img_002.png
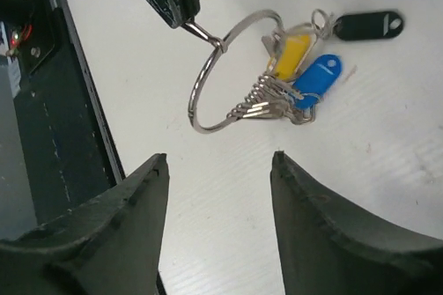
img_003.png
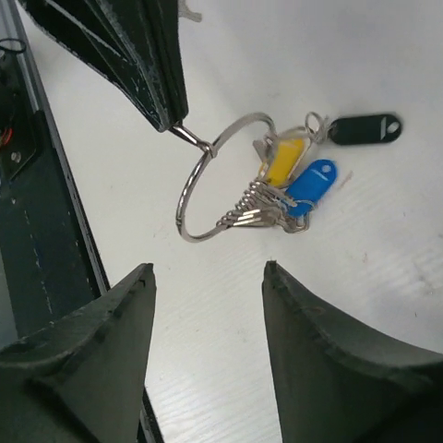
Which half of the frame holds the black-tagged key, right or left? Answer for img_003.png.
right
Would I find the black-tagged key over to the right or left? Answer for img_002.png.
right
